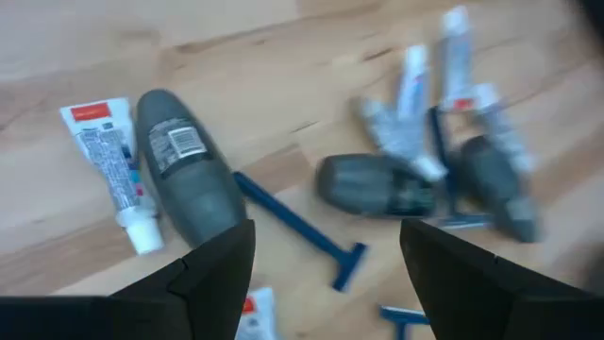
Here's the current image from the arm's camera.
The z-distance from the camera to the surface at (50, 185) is 18.3 cm.
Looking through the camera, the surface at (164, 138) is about 18.3 cm away.
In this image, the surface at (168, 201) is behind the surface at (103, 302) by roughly 13.7 cm.
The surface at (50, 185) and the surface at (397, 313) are 24.9 cm apart.
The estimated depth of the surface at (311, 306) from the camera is 21.8 cm.
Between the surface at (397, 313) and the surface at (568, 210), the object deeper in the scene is the surface at (568, 210).
